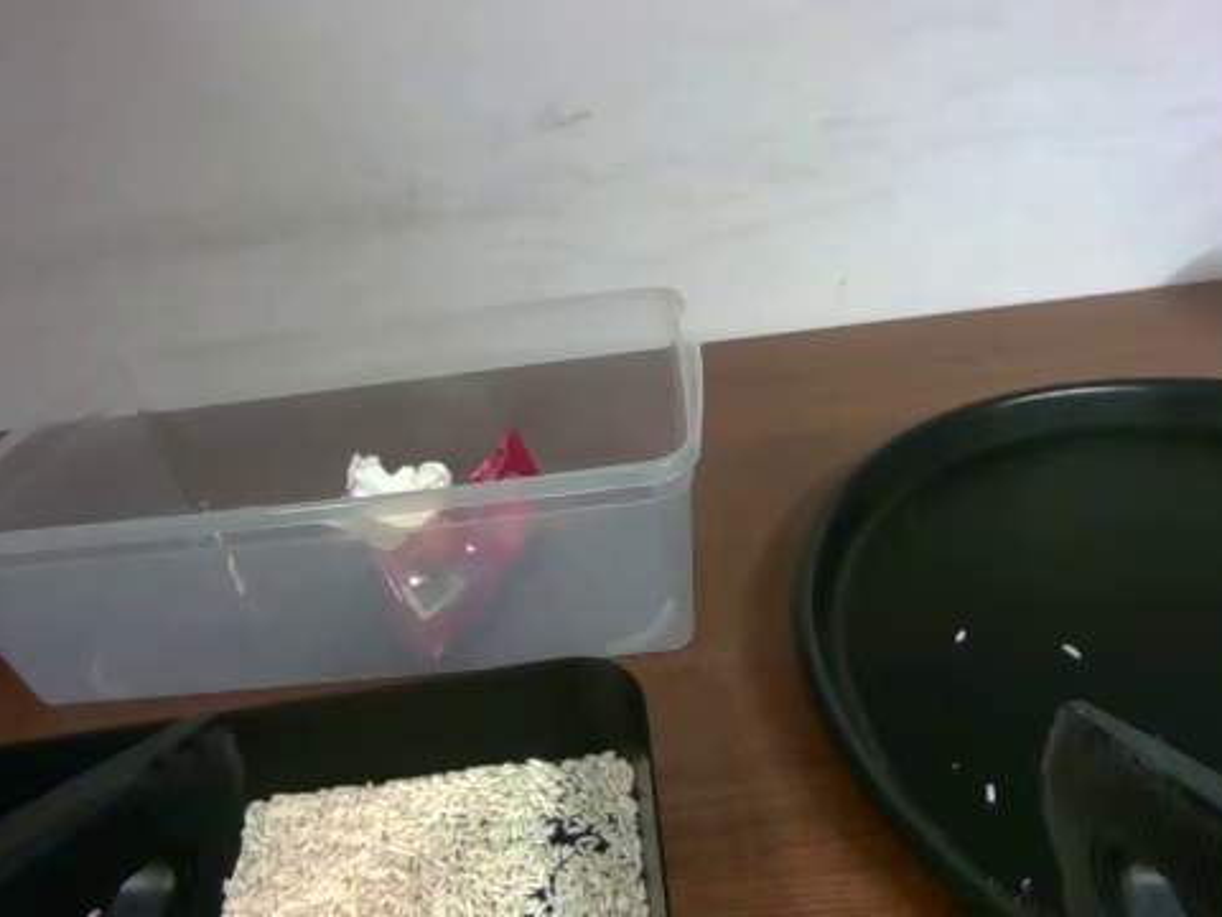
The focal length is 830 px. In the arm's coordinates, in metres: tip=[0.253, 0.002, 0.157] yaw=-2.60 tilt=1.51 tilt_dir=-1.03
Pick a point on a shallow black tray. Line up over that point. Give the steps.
Shallow black tray: at (1151, 548)
Going straight down, the gripper lands: below the image
Offset right in the image ~ 0.203 m
Offset up in the image ~ 0.227 m
Image right, in the arm's axes = (cos(yaw), sin(yaw)) = (cos(-2.60), sin(-2.60)) = (-0.857, -0.516)
Image up, in the arm's axes = (-sin(yaw), cos(yaw)) = (0.516, -0.857)
Move = offset right * image right + offset up * image up = 0.203 * (-0.857, -0.516) + 0.227 * (0.516, -0.857) = (-0.057, -0.299) m
New position = tip + move = (0.253, 0.002) + (-0.057, -0.299) = (0.196, -0.297) m
Length of the move = sqrt((-0.057)**2 + (-0.299)**2) = 0.304 m
Lined up before the move (within 0.02 m)? 0.304 >= 0.02, so no
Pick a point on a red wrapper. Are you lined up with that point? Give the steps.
Red wrapper: at (446, 571)
Going straight down, the gripper lands: below the image
Offset right in the image ~ -0.088 m
Offset up in the image ~ 0.181 m
Image right, in the arm's axes = (cos(yaw), sin(yaw)) = (cos(-2.60), sin(-2.60)) = (-0.857, -0.516)
Image up, in the arm's axes = (-sin(yaw), cos(yaw)) = (0.516, -0.857)
Move = offset right * image right + offset up * image up = -0.088 * (-0.857, -0.516) + 0.181 * (0.516, -0.857) = (0.169, -0.110) m
New position = tip + move = (0.253, 0.002) + (0.169, -0.110) = (0.422, -0.108) m
Length of the move = sqrt(0.169**2 + (-0.110)**2) = 0.202 m
Lined up (within 0.02 m)? 0.202 >= 0.02, so no
